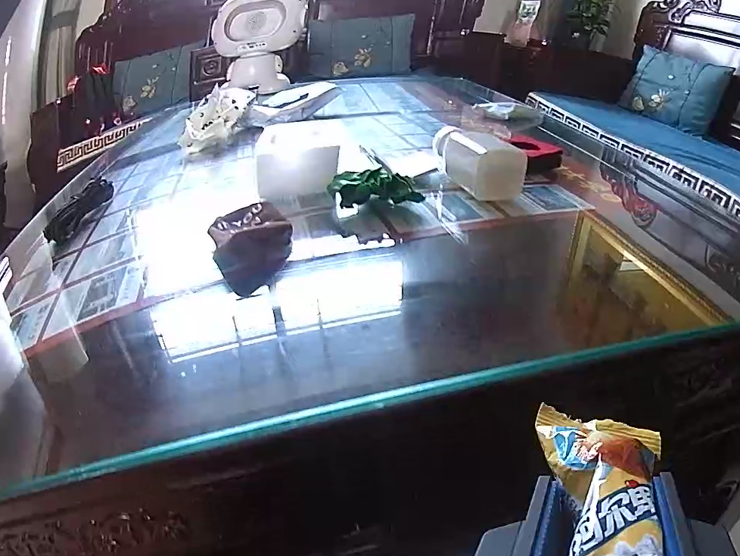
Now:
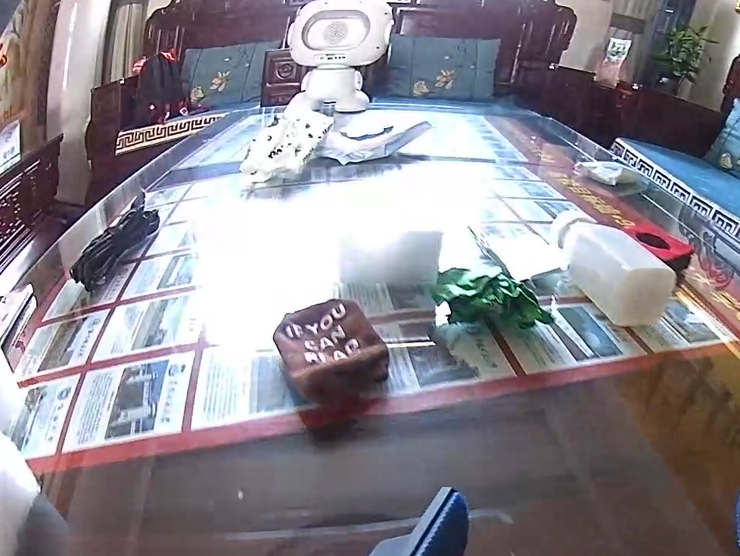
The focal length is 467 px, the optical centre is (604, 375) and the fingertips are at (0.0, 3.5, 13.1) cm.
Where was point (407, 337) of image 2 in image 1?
[309, 223]
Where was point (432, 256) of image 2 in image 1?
[331, 166]
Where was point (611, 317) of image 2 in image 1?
[476, 195]
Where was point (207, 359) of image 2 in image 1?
[157, 259]
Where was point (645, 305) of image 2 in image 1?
[503, 182]
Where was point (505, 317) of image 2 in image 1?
[383, 197]
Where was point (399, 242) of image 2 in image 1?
[304, 158]
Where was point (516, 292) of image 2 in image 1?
[391, 177]
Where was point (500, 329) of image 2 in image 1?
[382, 211]
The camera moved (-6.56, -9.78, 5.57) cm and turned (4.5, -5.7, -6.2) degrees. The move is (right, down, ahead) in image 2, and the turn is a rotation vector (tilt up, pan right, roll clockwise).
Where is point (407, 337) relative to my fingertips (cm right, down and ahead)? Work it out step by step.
In image 1: (309, 223)
Lens distortion: too large to triangulate
Estimated depth: about 28.8 cm
Right of the camera: about -13.0 cm
Down from the camera: about -2.5 cm
From the fingertips = (right, down, depth) - fingertips = (-13.0, -2.5, 28.8) - (0.0, 3.5, 13.1) = (-13.0, -6.0, 15.7) cm
Between the fingers? no
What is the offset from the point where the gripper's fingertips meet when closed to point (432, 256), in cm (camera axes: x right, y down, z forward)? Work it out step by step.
In image 1: (331, 166)
Lens distortion: too large to triangulate
Estimated depth: about 32.2 cm
Right of the camera: about -12.8 cm
Down from the camera: about -8.8 cm
From the fingertips = (right, down, depth) - fingertips = (-12.8, -8.8, 32.2) - (0.0, 3.5, 13.1) = (-12.8, -12.3, 19.1) cm
Between the fingers? no
